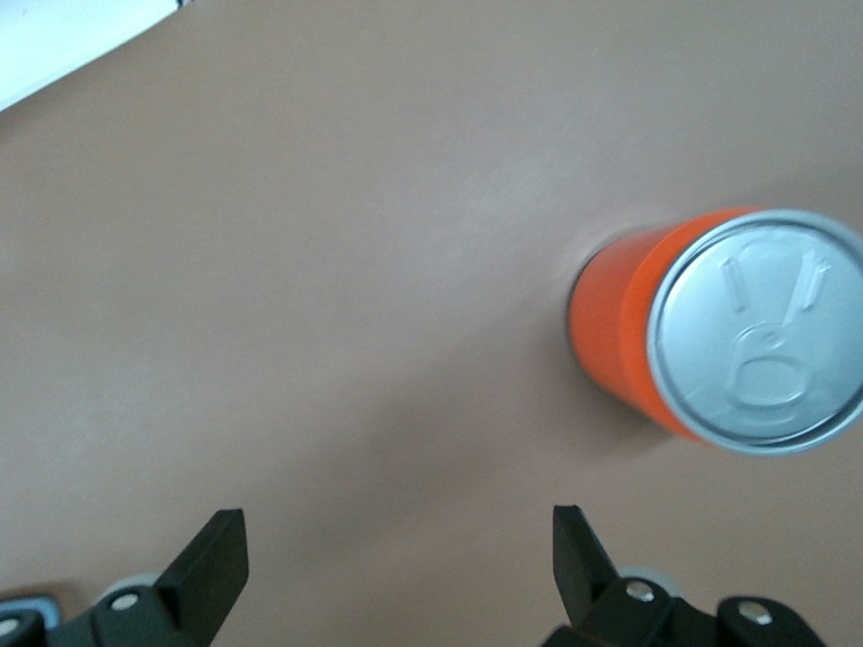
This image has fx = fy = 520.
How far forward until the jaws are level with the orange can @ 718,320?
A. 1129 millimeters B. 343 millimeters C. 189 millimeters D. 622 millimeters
C
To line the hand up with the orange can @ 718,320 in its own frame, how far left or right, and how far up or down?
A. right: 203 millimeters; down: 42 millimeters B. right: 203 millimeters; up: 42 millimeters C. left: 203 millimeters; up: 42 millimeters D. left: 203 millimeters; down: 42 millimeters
B
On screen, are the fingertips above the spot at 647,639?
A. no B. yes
B
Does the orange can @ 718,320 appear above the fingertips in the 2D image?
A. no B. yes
B
